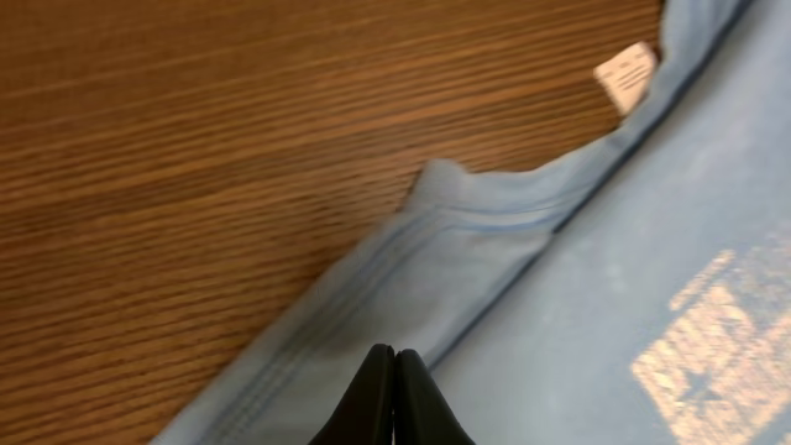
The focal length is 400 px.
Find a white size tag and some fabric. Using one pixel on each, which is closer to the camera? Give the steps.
White size tag: at (624, 73), depth ≈ 16.7 cm
Fabric: at (550, 340), depth ≈ 14.7 cm
Comparison: 14.7 < 16.7
Closer to the camera: fabric
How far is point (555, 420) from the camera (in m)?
0.143
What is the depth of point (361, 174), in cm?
15.3
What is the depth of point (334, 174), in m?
0.153
